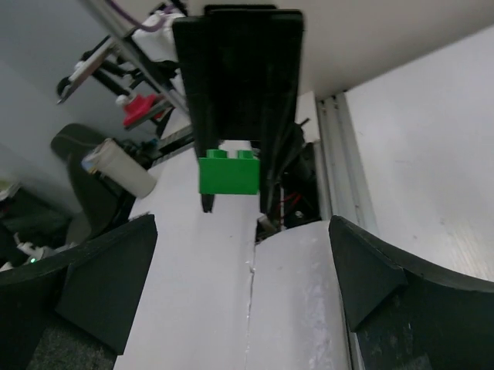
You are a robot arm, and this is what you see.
Prompt: What is the distance that the fingertips are from the green lego?
Response: 0.028 m

